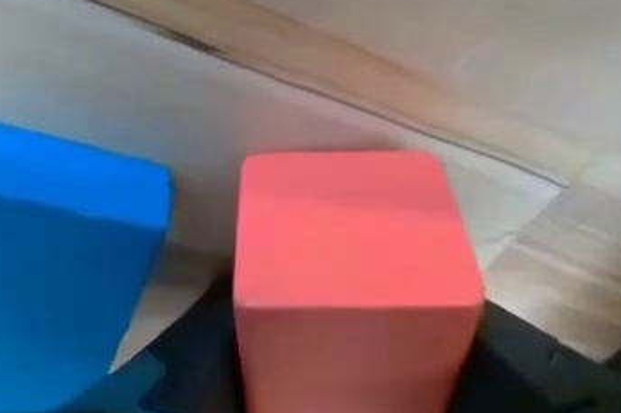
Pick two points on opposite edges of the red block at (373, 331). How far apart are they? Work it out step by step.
Real size ≈ 3.1 cm
Edges: (236, 335), (474, 329)
Size in the image = sqrt((474 - 236)^2 + (335 - 329)^2) = 238 px
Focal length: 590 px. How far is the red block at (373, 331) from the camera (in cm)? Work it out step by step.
Depth = focal length * real size / size in the image = 590 * 3.1 / 238 = 7.7 cm
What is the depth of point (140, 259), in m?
0.083
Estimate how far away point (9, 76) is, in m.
0.075
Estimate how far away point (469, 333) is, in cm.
7.6
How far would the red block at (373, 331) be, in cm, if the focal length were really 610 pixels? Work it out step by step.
Depth = focal length * real size / size in the image = 610 * 3.1 / 238 = 7.9 cm
